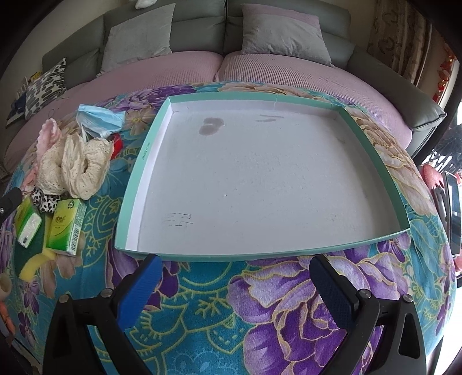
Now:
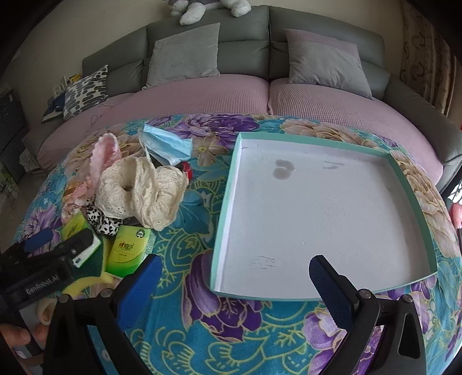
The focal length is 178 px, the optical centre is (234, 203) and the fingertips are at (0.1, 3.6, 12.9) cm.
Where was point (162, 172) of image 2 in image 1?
[90, 144]
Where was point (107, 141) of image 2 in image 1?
[49, 127]
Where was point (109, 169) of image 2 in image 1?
[49, 151]
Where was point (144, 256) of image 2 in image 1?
[73, 225]
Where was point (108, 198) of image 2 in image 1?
[44, 175]
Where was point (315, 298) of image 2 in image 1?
[241, 258]
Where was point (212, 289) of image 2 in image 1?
[120, 248]
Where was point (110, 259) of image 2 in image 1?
[50, 234]
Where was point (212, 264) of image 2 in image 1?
[119, 223]
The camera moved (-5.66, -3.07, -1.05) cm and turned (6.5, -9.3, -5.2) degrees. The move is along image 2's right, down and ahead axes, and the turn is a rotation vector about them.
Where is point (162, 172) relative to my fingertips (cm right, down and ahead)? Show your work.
Same point in image 1: (90, 144)
Lens distortion: too large to triangulate
Depth ≈ 20.5 cm
Right of the camera ≈ -8.9 cm
Down from the camera ≈ -3.8 cm
From the fingertips = (right, down, depth) - fingertips = (-8.9, -3.8, 20.5) - (0.1, 3.6, 12.9) = (-9.0, -7.4, 7.6) cm
If I closed now, would that point be between the fingertips? no
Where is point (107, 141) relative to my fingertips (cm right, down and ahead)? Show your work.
Same point in image 1: (49, 127)
Lens distortion: too large to triangulate
Depth ≈ 20.2 cm
Right of the camera ≈ -18.8 cm
Down from the camera ≈ -9.3 cm
From the fingertips = (right, down, depth) - fingertips = (-18.8, -9.3, 20.2) - (0.1, 3.6, 12.9) = (-18.9, -12.9, 7.3) cm
If I closed now, would that point be between the fingertips? no
